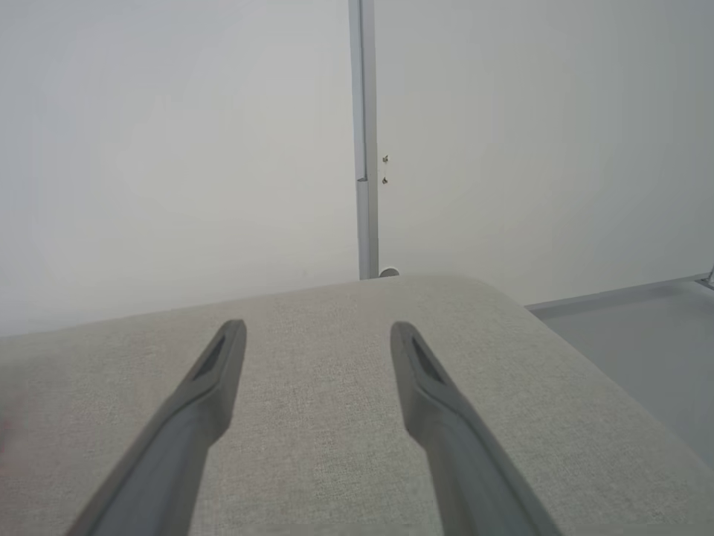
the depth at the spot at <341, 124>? About 0.578 metres
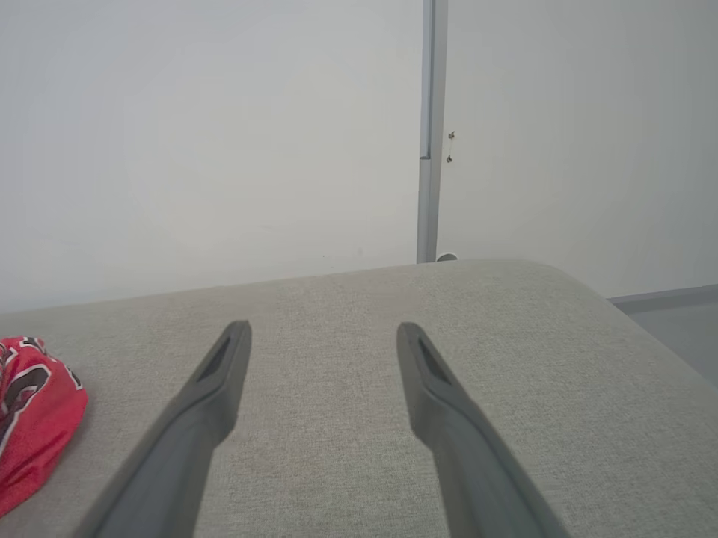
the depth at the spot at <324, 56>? About 0.506 metres
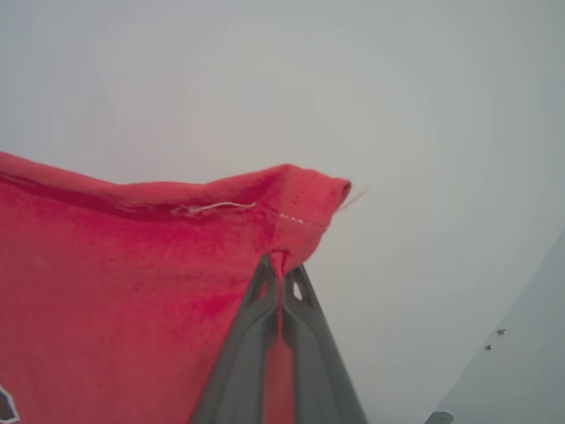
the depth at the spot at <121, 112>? About 0.370 metres
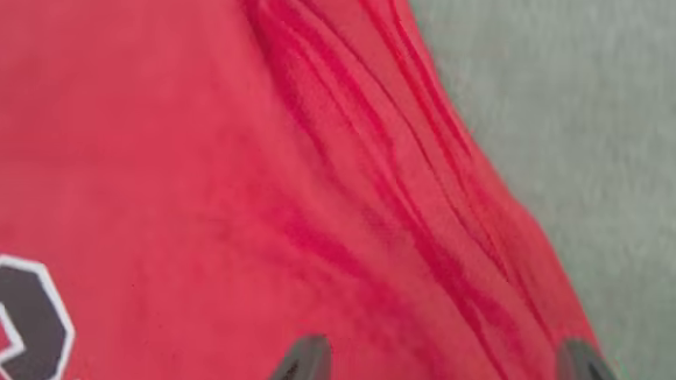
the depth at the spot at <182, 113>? About 0.208 metres
